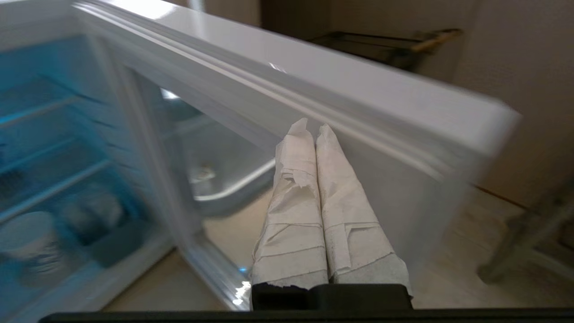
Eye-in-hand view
Can you tell me which is farther away, the surface at 527,298 or the surface at 42,138?
surface at 527,298
Tell me the distance from the camera to the surface at 33,298. Measure in metres. Leave out the unit.
0.454
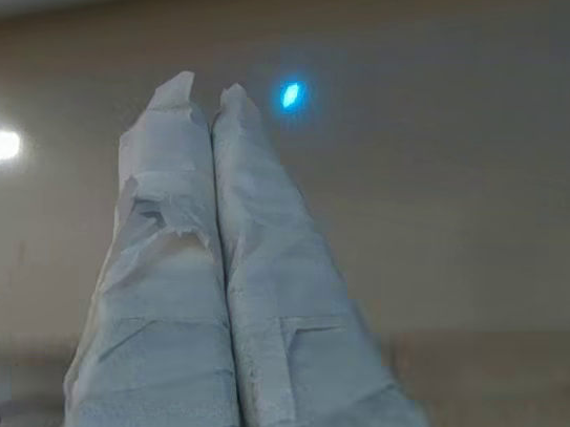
Tell me the distance from the camera to the surface at 59,15. Measure in metres. Leave out the unit.
0.226
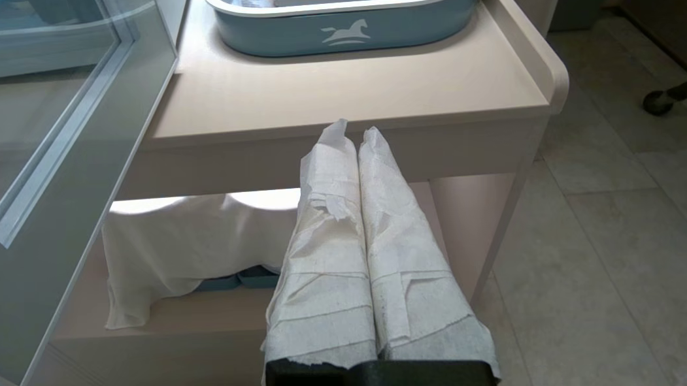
Tell me the distance from the camera to the surface at 237,379. Measure in metres. Leave out the unit.
0.995
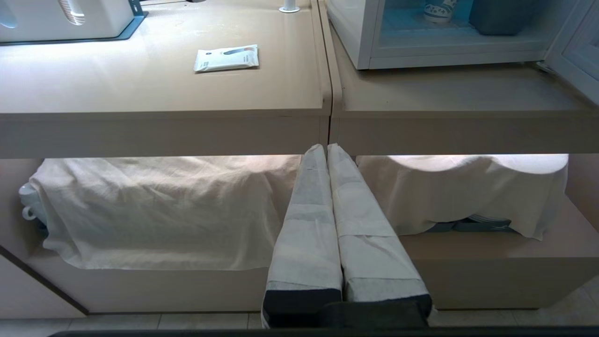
Tell me the distance from the camera to the surface at 210,238. Measure in metres. Leave out the unit.
0.840
